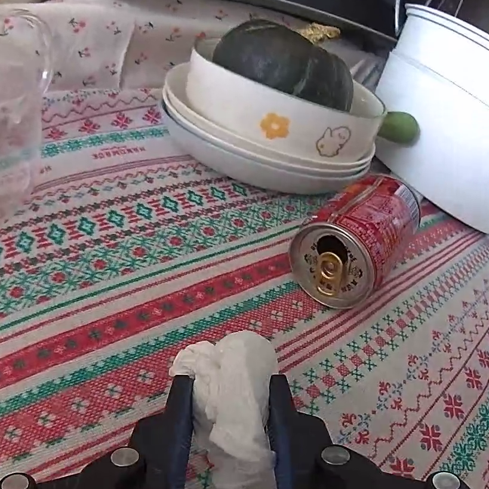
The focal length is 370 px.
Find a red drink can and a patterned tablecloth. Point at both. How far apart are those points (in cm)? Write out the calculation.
Red drink can: pixel (354, 245), depth ≈ 16.1 cm
Patterned tablecloth: pixel (3, 308), depth ≈ 14.0 cm
Difference across the image ≈ 16.0 cm
Depth difference = 16.1 - 14.0 = 2.1 cm
Distance = √(difference across the image² + depth difference²) = √(16.0² + 2.1²) = 16.1 cm
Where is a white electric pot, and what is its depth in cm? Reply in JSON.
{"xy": [470, 128], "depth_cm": 23.8}
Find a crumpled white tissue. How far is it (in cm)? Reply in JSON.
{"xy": [236, 403], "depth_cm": 11.2}
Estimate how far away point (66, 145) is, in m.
0.232
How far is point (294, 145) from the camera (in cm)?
20.4
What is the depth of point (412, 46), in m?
0.253
